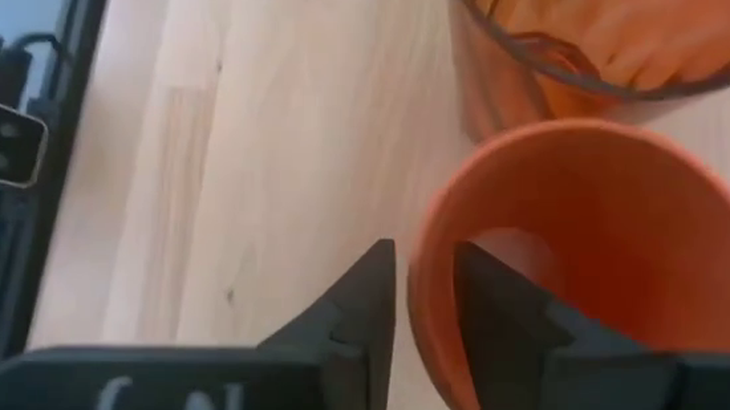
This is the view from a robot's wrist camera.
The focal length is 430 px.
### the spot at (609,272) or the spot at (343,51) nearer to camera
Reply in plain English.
It looks like the spot at (609,272) is nearer.

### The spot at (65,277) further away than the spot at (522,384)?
yes

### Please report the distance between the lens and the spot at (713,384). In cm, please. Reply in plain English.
3 cm, roughly.

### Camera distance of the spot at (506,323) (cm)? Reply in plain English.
The depth is 8 cm.

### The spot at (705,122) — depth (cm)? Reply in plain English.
Its depth is about 22 cm.

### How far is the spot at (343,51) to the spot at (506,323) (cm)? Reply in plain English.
About 22 cm, straight-line.

